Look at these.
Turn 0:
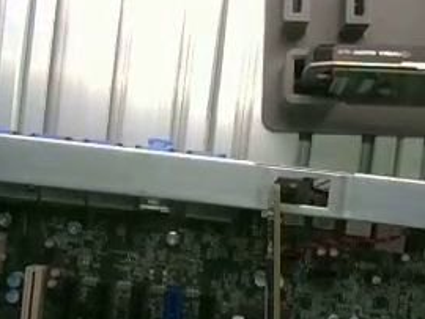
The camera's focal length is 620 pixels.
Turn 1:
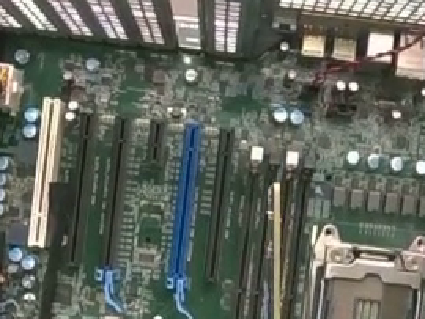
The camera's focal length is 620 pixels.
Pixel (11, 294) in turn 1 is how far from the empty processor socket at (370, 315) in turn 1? Approx. 21.5 cm.
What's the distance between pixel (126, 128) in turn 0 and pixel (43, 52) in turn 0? Approx. 7.0 cm.
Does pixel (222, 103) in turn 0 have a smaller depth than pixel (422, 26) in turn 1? No.
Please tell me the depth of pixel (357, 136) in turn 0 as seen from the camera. Approx. 39.2 cm.
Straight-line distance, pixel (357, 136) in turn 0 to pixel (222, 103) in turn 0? Approx. 8.7 cm.
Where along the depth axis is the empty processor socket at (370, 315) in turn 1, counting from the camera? Approx. 35.9 cm.
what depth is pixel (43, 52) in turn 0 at Approx. 40.0 cm.
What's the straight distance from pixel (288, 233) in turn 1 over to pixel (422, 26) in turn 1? Approx. 13.6 cm.
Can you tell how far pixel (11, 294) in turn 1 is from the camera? Approx. 36.6 cm.
